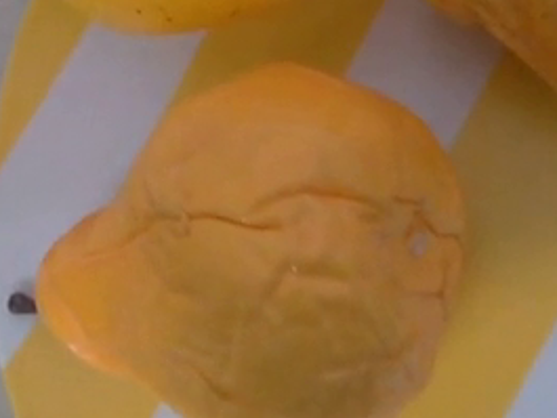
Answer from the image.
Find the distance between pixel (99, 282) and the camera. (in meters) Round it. approx. 0.15 metres
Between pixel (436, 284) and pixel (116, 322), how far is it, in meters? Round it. approx. 0.06 metres
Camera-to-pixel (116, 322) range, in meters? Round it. approx. 0.15 metres
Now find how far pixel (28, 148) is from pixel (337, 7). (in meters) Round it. approx. 0.08 metres
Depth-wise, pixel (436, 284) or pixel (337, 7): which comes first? pixel (436, 284)
